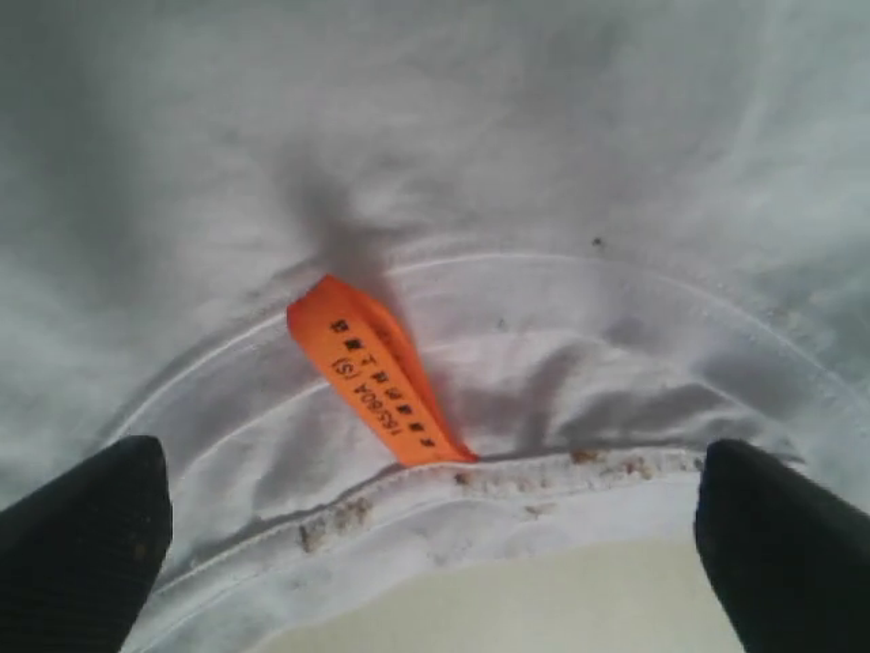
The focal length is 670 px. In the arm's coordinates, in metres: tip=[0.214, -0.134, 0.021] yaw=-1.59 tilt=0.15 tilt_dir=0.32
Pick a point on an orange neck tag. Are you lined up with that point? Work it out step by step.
Orange neck tag: at (374, 369)
Going straight down, the gripper lands at: (433, 438)
Gap right in the image ≈ -0.011 m
Gap up in the image ≈ 0.017 m
Image right, in the arm's axes = (cos(yaw), sin(yaw)) = (cos(-1.59), sin(-1.59)) = (-0.019, -1.000)
Image up, in the arm's axes = (-sin(yaw), cos(yaw)) = (1.000, -0.019)
Move = gap right × image right + gap up × image up = -0.011 × (-0.019, -1.000) + 0.017 × (1.000, -0.019) = (0.017, 0.011) m
Target = tip + move = (0.214, -0.134) + (0.017, 0.011) = (0.231, -0.123) m
Length of the move = √(0.017² + 0.011²) = 0.02025 m
Lined up (within 0.02 m)? 0.02025 ≥ 0.02, so no
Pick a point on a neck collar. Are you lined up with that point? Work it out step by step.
Neck collar: at (543, 478)
Going straight down, the gripper lands at: (433, 438)
Gap right in the image ≈ 0.023 m
Gap up in the image ≈ -0.010 m
Image right, in the arm's axes = (cos(yaw), sin(yaw)) = (cos(-1.59), sin(-1.59)) = (-0.019, -1.000)
Image up, in the arm's axes = (-sin(yaw), cos(yaw)) = (1.000, -0.019)
Move = gap right × image right + gap up × image up = 0.023 × (-0.019, -1.000) + (-0.010) × (1.000, -0.019) = (-0.010, -0.023) m
Target = tip + move = (0.214, -0.134) + (-0.010, -0.023) = (0.204, -0.157) m
Length of the move = √((-0.010)² + (-0.023)²) = 0.025 m
Lined up (within 0.02 m)? 0.025 ≥ 0.02, so no
